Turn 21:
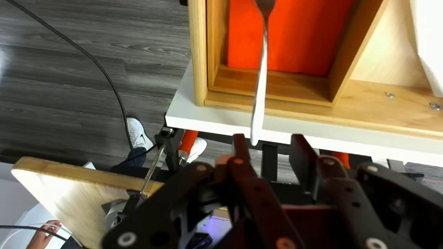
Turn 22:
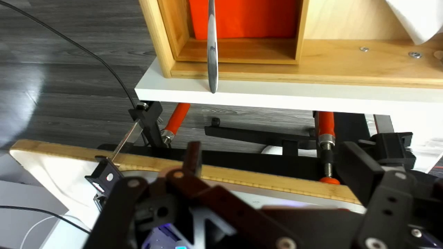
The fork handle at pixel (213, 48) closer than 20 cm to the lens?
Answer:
No
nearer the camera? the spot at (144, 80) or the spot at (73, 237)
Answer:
spot at (144, 80)
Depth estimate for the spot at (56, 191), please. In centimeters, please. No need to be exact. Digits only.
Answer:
44
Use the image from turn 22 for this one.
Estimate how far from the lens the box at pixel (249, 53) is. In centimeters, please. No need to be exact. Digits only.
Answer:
31
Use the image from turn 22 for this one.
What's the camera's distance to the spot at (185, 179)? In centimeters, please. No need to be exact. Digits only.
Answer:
11
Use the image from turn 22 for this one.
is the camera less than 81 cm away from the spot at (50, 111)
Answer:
No
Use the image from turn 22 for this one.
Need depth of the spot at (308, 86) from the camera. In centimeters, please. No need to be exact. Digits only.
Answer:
28
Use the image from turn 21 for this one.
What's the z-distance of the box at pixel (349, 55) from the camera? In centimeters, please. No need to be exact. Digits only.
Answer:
26
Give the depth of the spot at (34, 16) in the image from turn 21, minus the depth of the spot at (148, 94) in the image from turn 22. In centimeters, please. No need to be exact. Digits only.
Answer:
29
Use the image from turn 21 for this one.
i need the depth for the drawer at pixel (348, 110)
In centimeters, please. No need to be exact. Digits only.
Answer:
31
